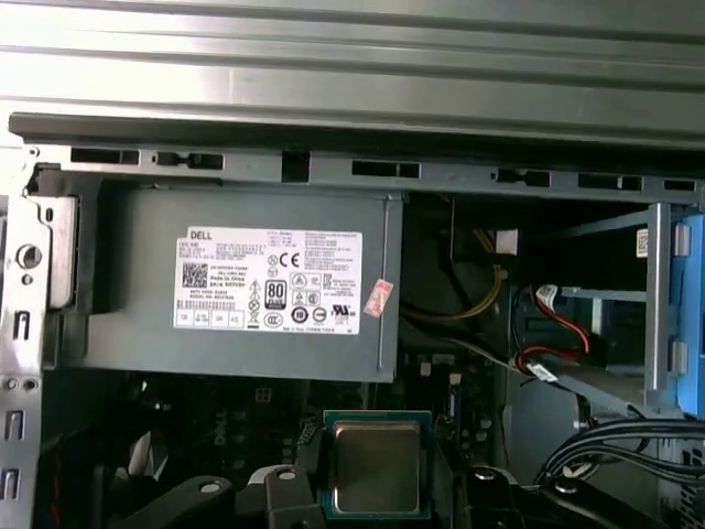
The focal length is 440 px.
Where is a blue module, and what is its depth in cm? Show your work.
Location: (686, 269)
Edge pixels: (687, 217), (687, 413)
Size in the image = 413 - 217 = 196 px
Actual size ≈ 8.0 cm
Distance = focal length · actual size / size in the image = 440 · 8.0 / 196 = 18.0 cm
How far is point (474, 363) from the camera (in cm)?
32.2
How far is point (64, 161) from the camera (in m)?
0.172
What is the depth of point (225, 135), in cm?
17.0
